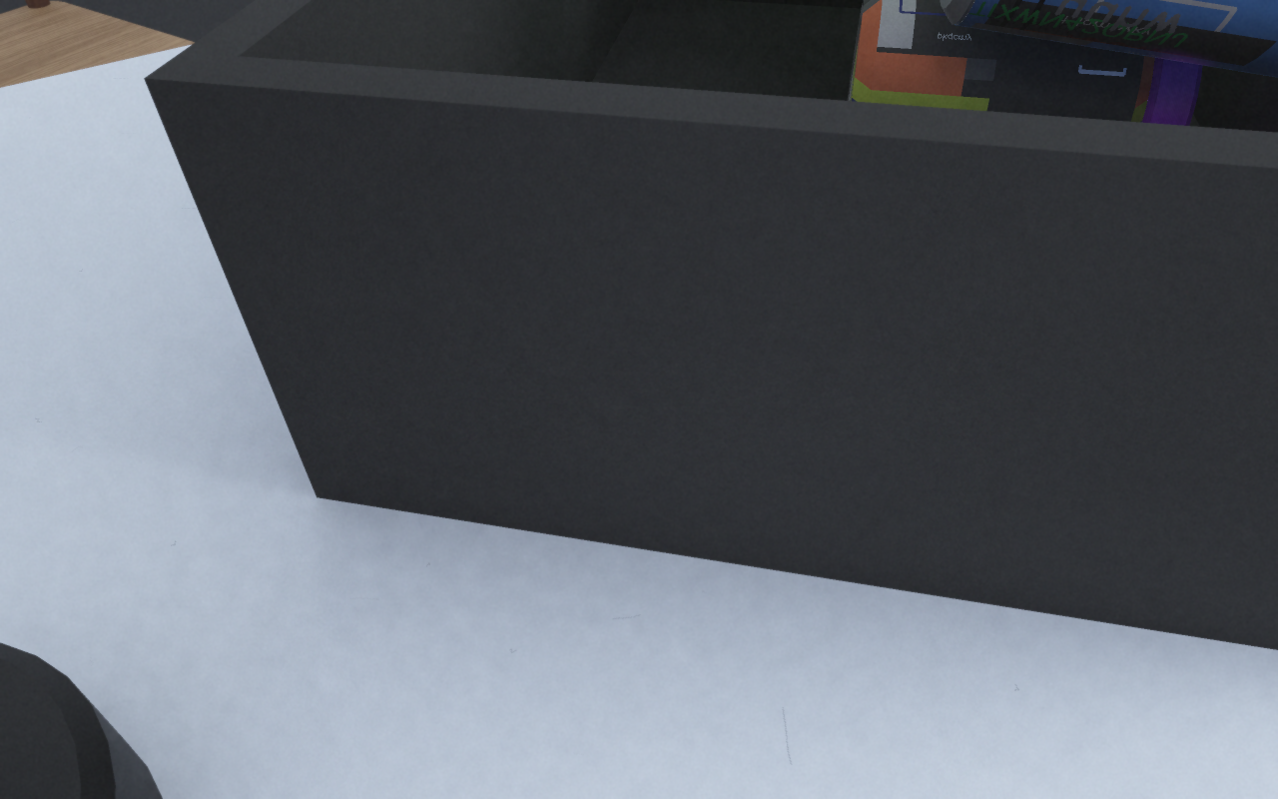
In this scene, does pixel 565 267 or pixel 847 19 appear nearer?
pixel 565 267

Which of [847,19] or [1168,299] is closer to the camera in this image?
[1168,299]

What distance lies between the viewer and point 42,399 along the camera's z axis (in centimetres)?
27.9

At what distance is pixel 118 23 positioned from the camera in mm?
1174

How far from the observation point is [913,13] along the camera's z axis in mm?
308

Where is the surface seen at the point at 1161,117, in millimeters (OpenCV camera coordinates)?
(176, -95, 298)

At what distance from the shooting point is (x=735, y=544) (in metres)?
0.223

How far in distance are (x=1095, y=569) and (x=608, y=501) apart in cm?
11.4

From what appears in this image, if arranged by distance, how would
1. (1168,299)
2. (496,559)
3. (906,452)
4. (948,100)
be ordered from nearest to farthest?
(1168,299) < (906,452) < (496,559) < (948,100)

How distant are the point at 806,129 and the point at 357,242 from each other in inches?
3.65

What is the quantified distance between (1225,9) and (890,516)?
170 mm

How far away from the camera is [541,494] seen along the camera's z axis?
0.226m

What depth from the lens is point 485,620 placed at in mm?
218

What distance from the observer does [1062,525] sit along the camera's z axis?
19.5cm

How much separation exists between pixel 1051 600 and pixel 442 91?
0.583 ft

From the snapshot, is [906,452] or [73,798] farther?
[906,452]

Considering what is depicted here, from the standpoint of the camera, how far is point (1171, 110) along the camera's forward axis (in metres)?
0.297

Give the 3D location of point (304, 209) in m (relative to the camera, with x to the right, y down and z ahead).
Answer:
(-0.067, -0.038, 0.178)

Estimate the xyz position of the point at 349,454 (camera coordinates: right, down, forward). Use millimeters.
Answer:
(-75, 14, 231)

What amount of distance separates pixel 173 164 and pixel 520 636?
0.963 ft

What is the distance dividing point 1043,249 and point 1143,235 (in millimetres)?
15

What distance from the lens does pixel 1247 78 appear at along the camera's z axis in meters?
0.352

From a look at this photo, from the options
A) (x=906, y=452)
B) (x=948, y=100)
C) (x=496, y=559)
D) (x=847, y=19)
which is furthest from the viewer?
(x=847, y=19)
